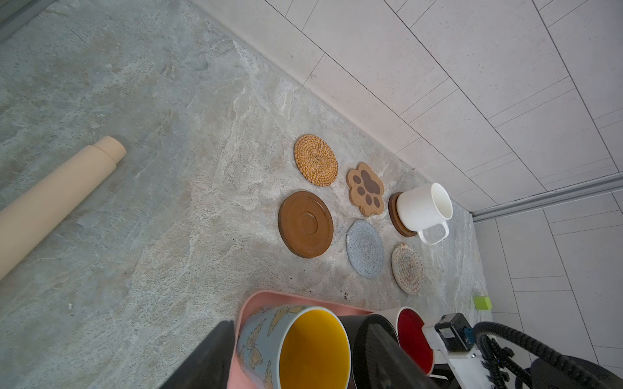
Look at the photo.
Would you say the spot at pixel (x=195, y=271) or the spot at pixel (x=243, y=54) is farther from the camera?

The spot at pixel (x=243, y=54)

Would you say the spot at pixel (x=224, y=275) or the spot at pixel (x=414, y=73) is farther from the camera?

The spot at pixel (x=414, y=73)

Would you say the spot at pixel (x=150, y=131) or the spot at pixel (x=270, y=165) is farther from the camera?

The spot at pixel (x=270, y=165)

how far between the spot at pixel (x=150, y=131) and the spot at pixel (x=414, y=73)

50.8cm

